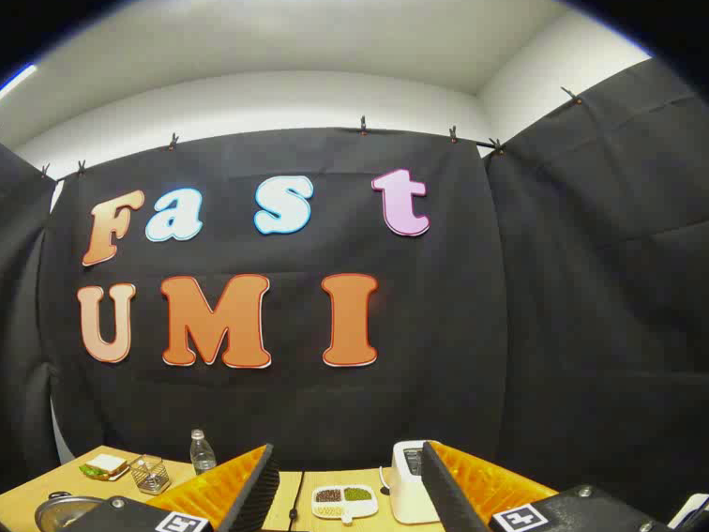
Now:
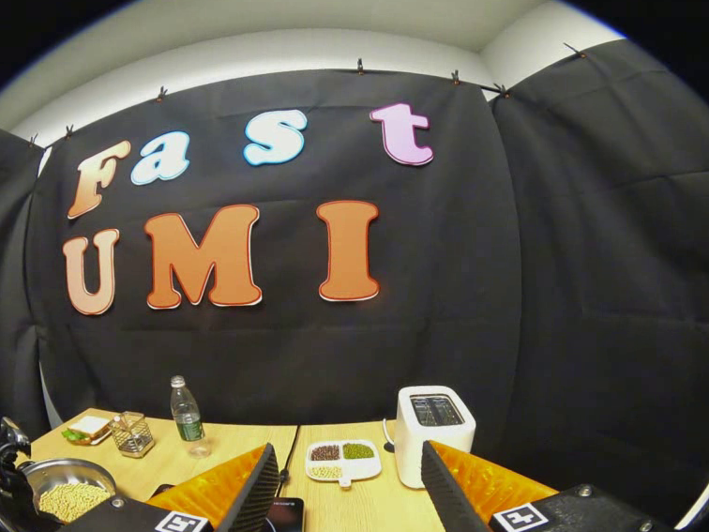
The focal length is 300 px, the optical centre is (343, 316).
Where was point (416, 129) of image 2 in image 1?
[414, 197]
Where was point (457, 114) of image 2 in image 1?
[452, 176]
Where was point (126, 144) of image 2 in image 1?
[139, 195]
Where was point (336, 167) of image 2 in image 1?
[339, 239]
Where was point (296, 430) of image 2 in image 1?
[301, 475]
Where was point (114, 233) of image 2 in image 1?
[130, 288]
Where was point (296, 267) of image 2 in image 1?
[302, 335]
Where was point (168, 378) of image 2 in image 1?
[188, 430]
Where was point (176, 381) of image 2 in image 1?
[196, 434]
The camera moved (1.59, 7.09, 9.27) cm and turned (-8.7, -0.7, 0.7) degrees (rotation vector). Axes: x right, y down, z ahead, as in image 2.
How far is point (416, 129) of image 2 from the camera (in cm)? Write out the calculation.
In image 1: (414, 197)
Lens distortion: too large to triangulate
Estimated depth ≈ 73.1 cm
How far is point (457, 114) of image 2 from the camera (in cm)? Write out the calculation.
In image 1: (452, 176)
Lens distortion: too large to triangulate
Estimated depth ≈ 72.5 cm
